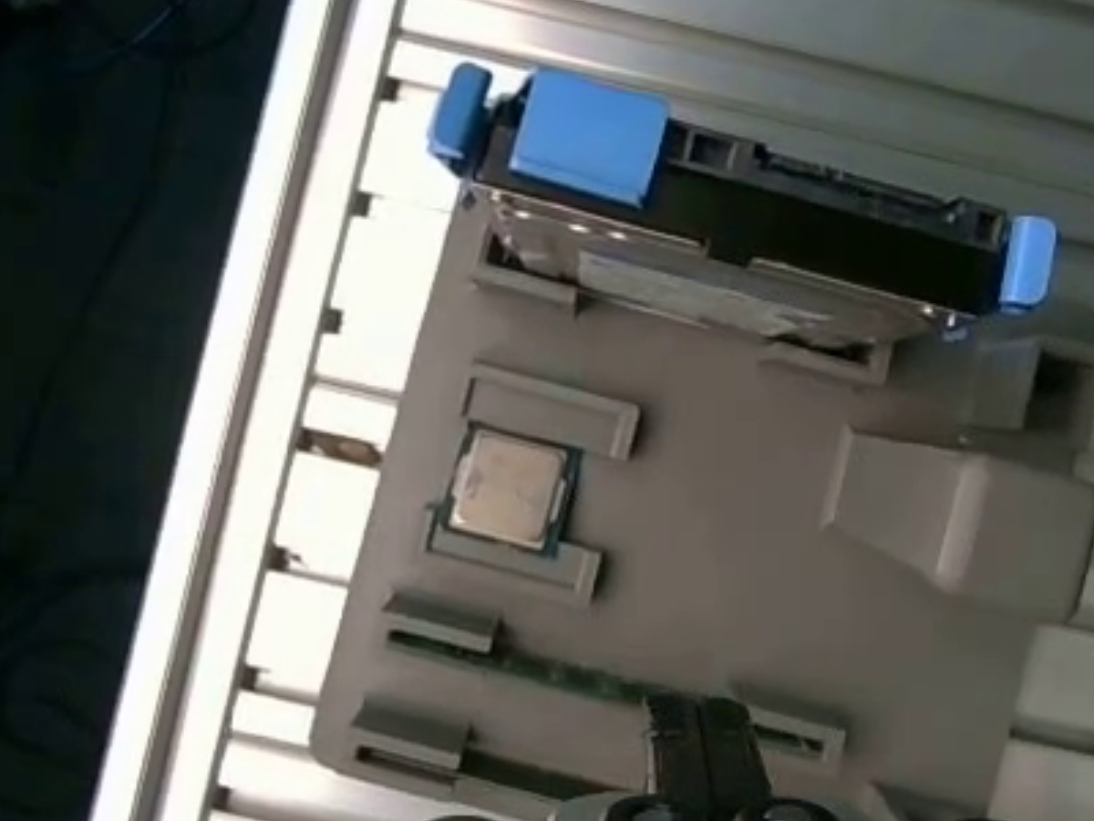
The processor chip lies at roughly 13 inches from the camera.
